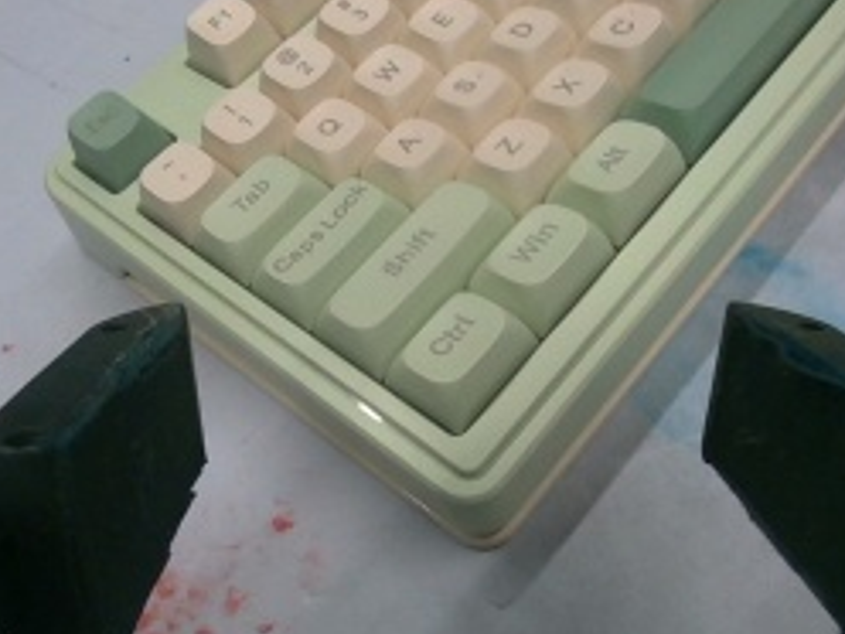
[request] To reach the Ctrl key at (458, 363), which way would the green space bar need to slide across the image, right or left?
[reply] Left.
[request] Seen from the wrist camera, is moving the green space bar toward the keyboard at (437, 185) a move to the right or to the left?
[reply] Left.
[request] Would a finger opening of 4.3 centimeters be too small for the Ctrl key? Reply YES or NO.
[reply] NO.
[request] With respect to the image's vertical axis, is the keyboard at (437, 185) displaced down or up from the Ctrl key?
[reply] Up.
